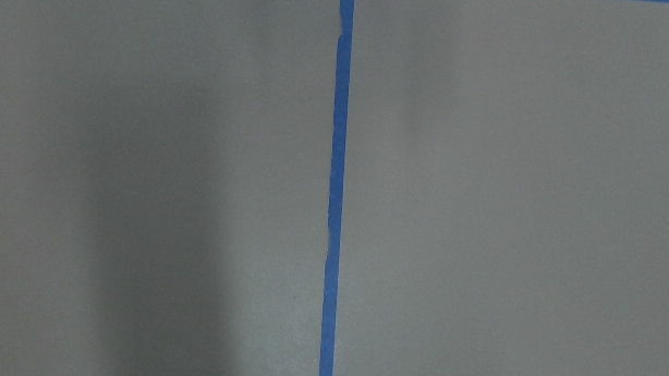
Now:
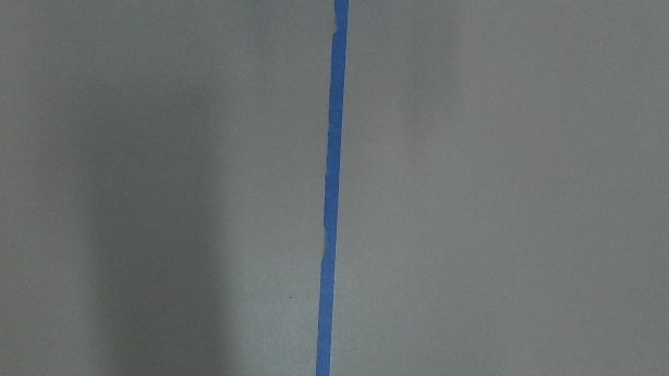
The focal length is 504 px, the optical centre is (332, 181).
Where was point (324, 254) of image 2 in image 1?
[328, 255]
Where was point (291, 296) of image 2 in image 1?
[295, 297]
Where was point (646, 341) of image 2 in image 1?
[645, 343]
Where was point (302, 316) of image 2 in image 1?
[306, 316]
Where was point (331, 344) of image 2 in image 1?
[335, 344]
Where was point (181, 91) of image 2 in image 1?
[188, 92]
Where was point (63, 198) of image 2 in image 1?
[71, 198]
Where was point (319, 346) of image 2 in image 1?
[323, 345]
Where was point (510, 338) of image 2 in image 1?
[511, 339]
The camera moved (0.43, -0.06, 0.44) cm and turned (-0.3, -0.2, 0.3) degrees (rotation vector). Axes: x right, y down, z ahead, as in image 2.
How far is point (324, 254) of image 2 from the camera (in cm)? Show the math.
In image 1: (328, 255)
Lens distortion: small
Without the rotation = (328, 255) rotated by (0.3, 0.2, -0.3) degrees = (330, 252)
Shift in x = 330 − 324 = 6 px, too small to triangulate
Estimated depth ≈ 35.7 cm
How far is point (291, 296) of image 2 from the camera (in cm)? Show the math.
In image 1: (295, 297)
Lens distortion: small
Without the rotation = (295, 297) rotated by (0.3, 0.2, -0.3) degrees = (297, 294)
Shift in x = 297 − 291 = 6 px, too small to triangulate
Estimated depth ≈ 35.8 cm
